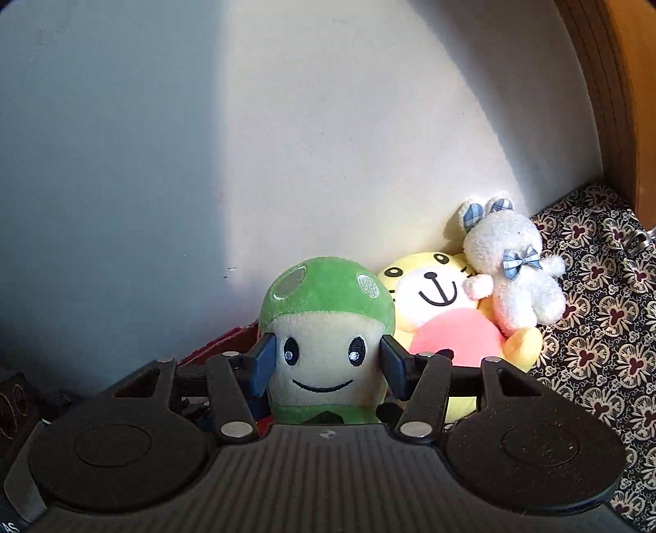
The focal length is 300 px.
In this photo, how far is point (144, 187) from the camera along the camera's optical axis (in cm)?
27.0

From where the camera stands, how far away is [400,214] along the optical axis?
316mm

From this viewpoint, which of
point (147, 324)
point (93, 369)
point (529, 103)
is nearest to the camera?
point (529, 103)

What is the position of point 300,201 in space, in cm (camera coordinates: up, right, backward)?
(6.5, -3.3, -30.0)

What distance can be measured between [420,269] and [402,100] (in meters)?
0.151

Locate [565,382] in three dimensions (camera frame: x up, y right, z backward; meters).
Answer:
(-0.099, 0.199, -0.193)

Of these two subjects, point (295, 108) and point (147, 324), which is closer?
point (295, 108)

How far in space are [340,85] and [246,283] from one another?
0.883 feet

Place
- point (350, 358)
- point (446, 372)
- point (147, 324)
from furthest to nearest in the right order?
point (147, 324), point (350, 358), point (446, 372)

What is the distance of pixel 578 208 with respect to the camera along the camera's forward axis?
25.2 cm

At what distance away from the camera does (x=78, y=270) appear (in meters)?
0.357

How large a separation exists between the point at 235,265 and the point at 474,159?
29.6 centimetres

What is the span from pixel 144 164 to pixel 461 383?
315 mm

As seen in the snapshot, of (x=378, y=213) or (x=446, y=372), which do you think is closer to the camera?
(x=446, y=372)

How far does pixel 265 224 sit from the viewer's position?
31.8cm

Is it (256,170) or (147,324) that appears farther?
(147,324)

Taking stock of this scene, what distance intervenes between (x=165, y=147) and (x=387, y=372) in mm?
269

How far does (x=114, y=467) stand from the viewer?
0.036 meters

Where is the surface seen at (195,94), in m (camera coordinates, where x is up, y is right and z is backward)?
(0.146, -0.116, -0.209)

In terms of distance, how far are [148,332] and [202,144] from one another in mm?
410

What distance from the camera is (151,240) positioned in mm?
325

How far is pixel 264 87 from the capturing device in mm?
214

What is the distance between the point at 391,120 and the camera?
0.793ft
